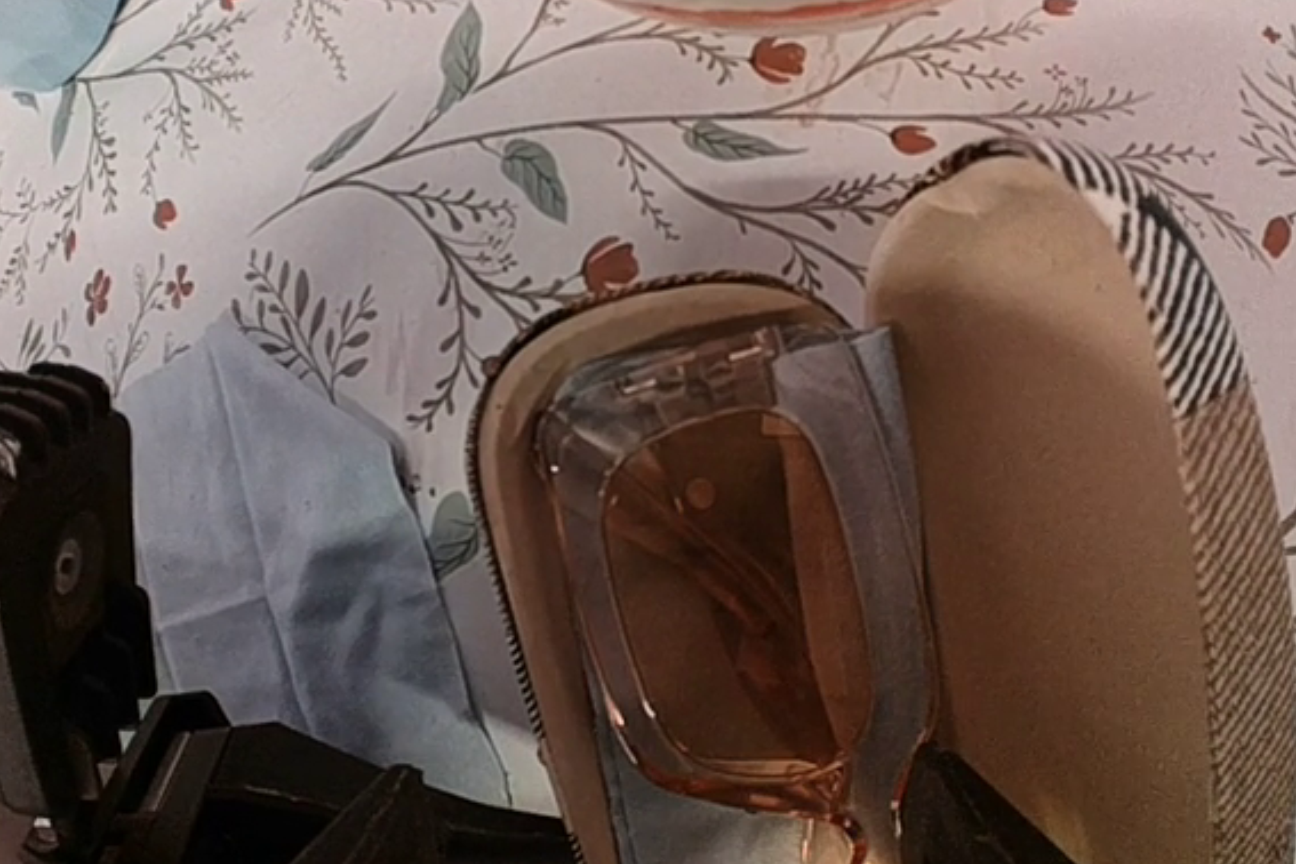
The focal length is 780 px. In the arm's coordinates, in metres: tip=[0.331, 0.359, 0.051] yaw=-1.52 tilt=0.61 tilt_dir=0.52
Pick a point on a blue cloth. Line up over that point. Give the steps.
Blue cloth: pixel (286, 579)
Going straight down, the gripper lands at: (687, 782)
Offset right in the picture ≈ -0.105 m
Offset up in the picture ≈ 0.021 m
Picture right, in the arm's axes = (cos(yaw), sin(yaw)) = (cos(-1.52), sin(-1.52)) = (0.051, -0.999)
Picture up, in the arm's axes = (-sin(yaw), cos(yaw)) = (0.999, 0.051)
Move = offset right * picture right + offset up * picture up = -0.105 * (0.051, -0.999) + 0.021 * (0.999, 0.051) = (0.016, 0.106) m
Goal = tip + move = (0.331, 0.359) + (0.016, 0.106) = (0.347, 0.465) m
Length of the move = sqrt(0.016^2 + 0.106^2) = 0.107 m
Already lined up (within 0.02 m)? 0.107 >= 0.02, so no
